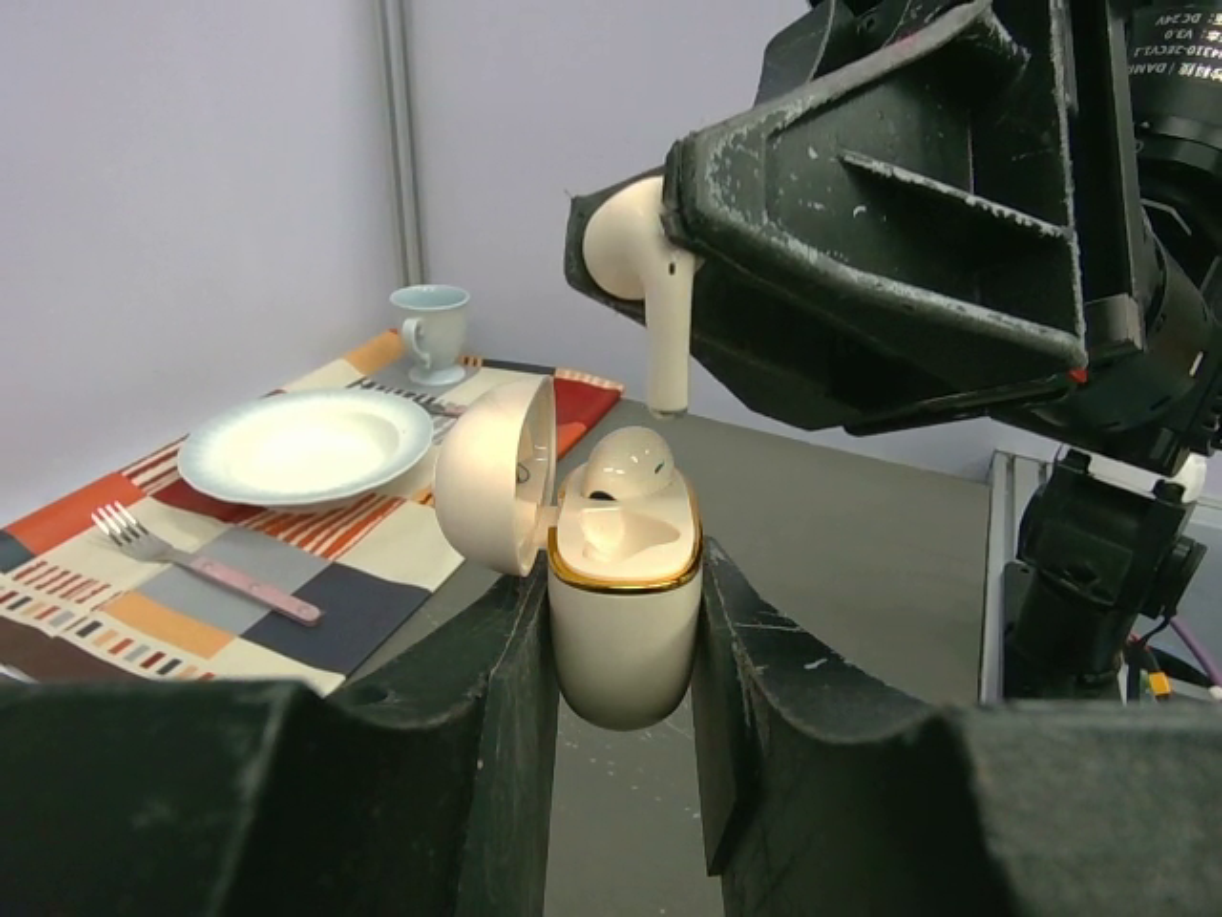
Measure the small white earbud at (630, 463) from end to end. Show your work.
True size ≈ 1.3 cm
Opposite edges: (589, 463), (673, 463)
Size in pixels = 673 − 589 = 84 px
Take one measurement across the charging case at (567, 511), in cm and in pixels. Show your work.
True size ≈ 5.0 cm
Opposite edges: (482, 395), (688, 675)
Size in pixels = √((688 − 482)² + (675 − 395)²) = 348 px
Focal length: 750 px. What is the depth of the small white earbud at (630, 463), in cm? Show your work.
Distance from the camera = focal length × true size ÷ size in pixels = 750 × 1.3 ÷ 84 = 11.6 cm
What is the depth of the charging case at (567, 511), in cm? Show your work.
Distance from the camera = focal length × true size ÷ size in pixels = 750 × 5.0 ÷ 348 = 10.8 cm
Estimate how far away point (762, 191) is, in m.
0.097
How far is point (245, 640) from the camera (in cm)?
48.5
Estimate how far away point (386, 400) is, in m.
0.720
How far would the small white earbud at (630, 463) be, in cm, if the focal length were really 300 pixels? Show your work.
Distance from the camera = focal length × true size ÷ size in pixels = 300 × 1.3 ÷ 84 = 4.6 cm
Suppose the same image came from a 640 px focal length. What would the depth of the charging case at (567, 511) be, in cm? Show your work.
Distance from the camera = focal length × true size ÷ size in pixels = 640 × 5.0 ÷ 348 = 9.2 cm
